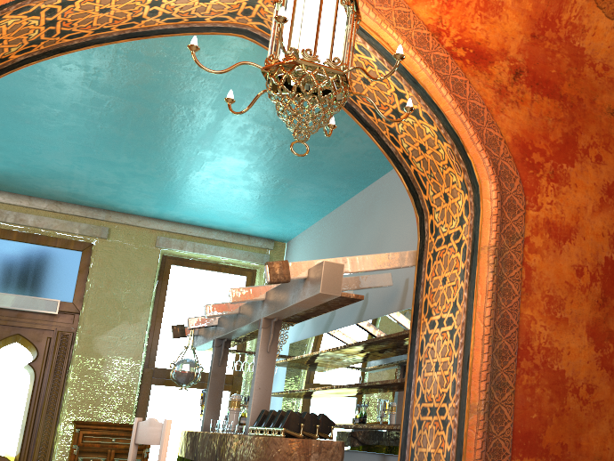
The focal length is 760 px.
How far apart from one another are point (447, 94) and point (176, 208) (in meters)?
7.08

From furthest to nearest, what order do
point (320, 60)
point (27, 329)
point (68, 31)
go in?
point (27, 329) > point (68, 31) > point (320, 60)

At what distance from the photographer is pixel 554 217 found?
570 cm

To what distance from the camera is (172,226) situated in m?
12.7

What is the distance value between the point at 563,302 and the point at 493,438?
1.21 m

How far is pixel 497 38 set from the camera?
585cm

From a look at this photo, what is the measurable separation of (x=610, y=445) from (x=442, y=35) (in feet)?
11.2

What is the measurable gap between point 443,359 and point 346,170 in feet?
13.6

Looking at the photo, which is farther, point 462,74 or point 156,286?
point 156,286

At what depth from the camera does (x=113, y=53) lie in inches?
286

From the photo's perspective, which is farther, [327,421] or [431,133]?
[327,421]

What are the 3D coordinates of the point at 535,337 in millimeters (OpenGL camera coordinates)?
(1700, -797, -5422)

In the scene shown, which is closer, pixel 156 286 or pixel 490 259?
pixel 490 259

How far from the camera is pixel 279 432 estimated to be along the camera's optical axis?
20.5ft

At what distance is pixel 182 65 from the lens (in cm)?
728

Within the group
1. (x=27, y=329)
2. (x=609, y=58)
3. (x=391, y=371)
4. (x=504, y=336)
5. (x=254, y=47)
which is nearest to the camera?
(x=504, y=336)

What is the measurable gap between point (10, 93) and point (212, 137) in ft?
6.49

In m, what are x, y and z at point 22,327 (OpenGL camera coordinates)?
(-4.04, -1.45, -12.06)

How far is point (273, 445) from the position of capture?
6.04 metres

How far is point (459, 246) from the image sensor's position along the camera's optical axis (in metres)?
5.80

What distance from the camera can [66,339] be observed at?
1209cm

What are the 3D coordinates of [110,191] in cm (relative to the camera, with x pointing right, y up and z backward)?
(-270, 52, -1149)

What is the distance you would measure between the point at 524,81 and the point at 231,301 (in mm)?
3384
